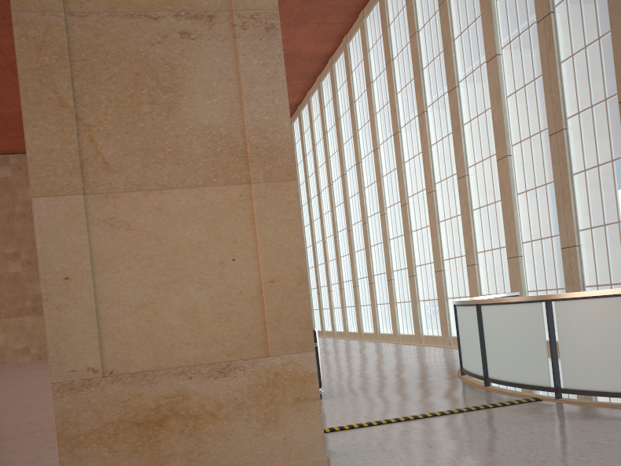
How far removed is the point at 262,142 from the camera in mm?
8460

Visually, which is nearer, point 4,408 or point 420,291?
point 4,408

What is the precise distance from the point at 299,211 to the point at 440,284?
23.1 metres

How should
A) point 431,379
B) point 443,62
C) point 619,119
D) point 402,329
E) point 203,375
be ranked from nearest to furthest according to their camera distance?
point 203,375 < point 431,379 < point 619,119 < point 443,62 < point 402,329

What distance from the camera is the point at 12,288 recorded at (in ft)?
190

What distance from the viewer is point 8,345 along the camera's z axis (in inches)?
2256

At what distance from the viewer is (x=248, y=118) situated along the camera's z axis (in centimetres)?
846

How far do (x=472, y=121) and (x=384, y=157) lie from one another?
10025mm

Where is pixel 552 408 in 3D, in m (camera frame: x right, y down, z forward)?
(3.80, 2.74, 10.69)

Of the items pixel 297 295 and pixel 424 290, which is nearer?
pixel 297 295

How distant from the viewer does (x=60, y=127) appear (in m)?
7.97

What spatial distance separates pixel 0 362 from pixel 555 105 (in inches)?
1995

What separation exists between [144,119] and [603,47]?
15.4m

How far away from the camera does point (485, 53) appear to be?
25.5 metres

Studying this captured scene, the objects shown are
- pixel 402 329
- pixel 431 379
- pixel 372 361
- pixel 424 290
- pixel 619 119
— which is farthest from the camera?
pixel 402 329

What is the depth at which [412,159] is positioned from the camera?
109 feet

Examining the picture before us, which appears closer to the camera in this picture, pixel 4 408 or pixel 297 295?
pixel 297 295

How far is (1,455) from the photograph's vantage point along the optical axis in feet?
38.6

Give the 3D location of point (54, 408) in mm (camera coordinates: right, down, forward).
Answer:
(-2833, 1931, 7556)

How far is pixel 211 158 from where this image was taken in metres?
8.33

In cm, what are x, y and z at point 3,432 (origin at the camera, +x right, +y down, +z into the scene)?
(-663, 429, 1468)

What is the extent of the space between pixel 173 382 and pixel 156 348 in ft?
1.46

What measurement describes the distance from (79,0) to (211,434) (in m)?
5.18
